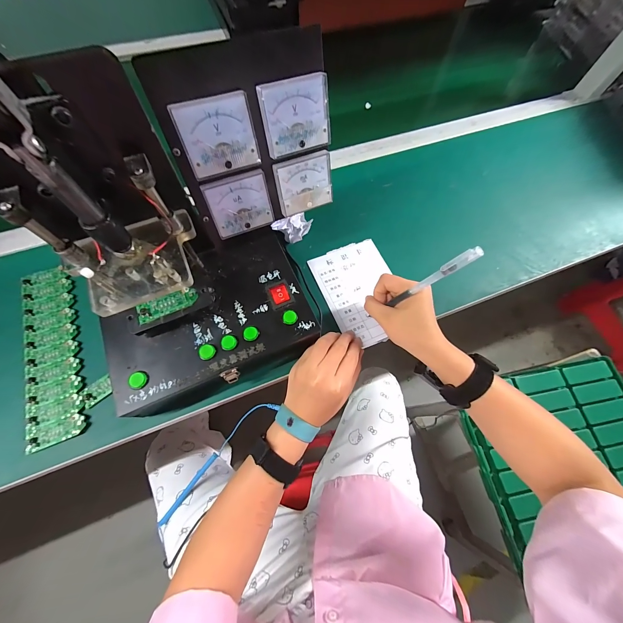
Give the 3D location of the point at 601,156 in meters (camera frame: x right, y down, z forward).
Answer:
(0.526, -0.281, 0.485)

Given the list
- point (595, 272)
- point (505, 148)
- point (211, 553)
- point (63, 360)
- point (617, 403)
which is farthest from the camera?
point (595, 272)

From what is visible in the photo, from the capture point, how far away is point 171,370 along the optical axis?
0.275 meters

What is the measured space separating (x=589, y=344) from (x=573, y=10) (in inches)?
38.47

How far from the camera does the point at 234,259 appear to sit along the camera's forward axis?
12.85 inches

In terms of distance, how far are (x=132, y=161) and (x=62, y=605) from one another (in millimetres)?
1200

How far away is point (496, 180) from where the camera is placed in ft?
1.485

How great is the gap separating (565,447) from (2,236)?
2.479ft

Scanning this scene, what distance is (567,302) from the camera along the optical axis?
1.060 meters

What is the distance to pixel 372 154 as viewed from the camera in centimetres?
47.2

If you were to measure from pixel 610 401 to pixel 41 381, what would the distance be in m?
0.983

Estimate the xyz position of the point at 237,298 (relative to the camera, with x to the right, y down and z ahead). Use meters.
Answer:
(-0.085, -0.015, 0.307)

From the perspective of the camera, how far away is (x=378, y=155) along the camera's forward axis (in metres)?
0.472

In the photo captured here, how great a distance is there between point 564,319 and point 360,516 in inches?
45.96

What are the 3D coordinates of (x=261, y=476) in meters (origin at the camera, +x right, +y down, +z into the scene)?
(-0.055, 0.181, 0.294)

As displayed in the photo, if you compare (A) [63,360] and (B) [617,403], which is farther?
(B) [617,403]

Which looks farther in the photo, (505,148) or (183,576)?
(505,148)

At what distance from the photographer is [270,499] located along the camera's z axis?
0.291 metres

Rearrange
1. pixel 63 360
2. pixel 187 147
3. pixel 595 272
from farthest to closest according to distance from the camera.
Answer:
pixel 595 272 → pixel 63 360 → pixel 187 147

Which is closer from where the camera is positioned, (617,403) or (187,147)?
(187,147)

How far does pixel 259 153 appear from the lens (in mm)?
263

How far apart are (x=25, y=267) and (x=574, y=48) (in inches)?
44.42

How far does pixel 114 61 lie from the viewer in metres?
0.164
